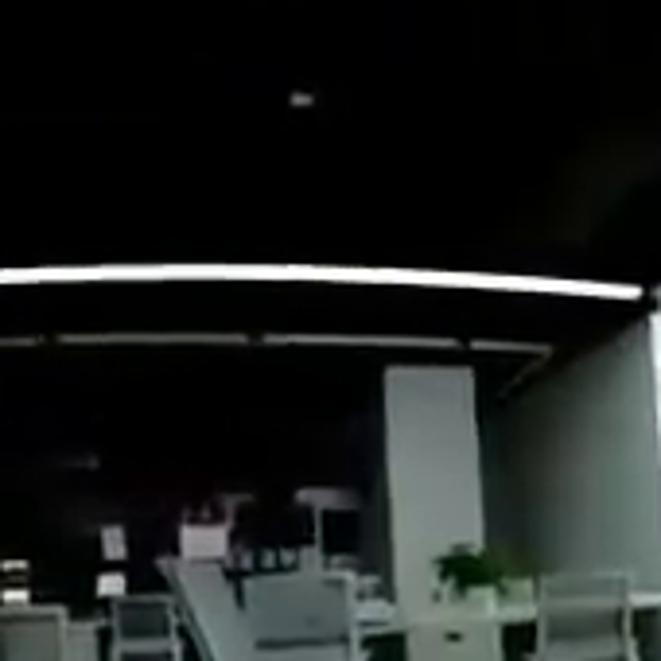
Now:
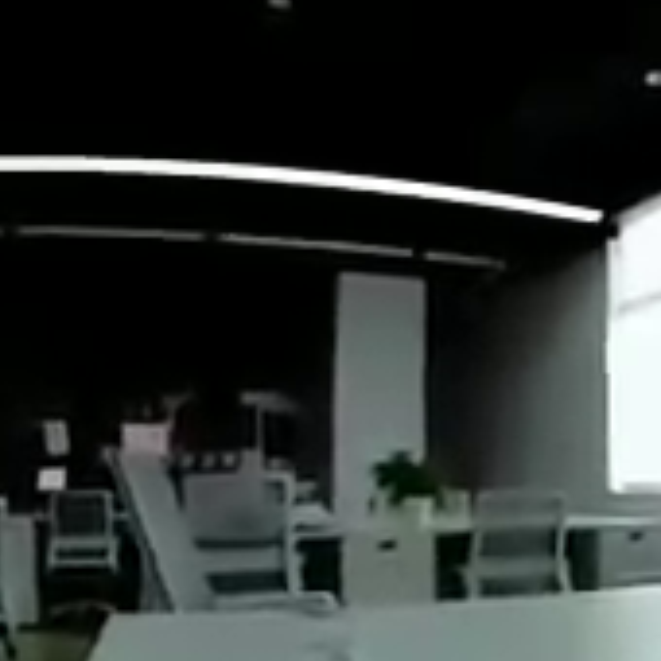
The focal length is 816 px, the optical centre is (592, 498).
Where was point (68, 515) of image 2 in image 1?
[129, 620]
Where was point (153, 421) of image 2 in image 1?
[211, 523]
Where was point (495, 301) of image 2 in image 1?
[543, 385]
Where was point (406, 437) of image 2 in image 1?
[464, 528]
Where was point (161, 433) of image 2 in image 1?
[219, 535]
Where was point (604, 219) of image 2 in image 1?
[644, 295]
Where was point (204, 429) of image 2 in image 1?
[262, 529]
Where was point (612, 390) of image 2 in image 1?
out of view
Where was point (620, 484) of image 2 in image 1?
out of view
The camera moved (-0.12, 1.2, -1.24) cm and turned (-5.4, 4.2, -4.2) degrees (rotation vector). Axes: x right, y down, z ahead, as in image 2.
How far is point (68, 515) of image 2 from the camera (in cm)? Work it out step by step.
Same point in image 1: (129, 620)
Lens distortion: too large to triangulate
Depth by eye ≈ 451.5 cm
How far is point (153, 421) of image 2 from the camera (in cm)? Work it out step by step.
Same point in image 1: (211, 523)
Lens distortion: too large to triangulate
Depth by eye ≈ 553.0 cm
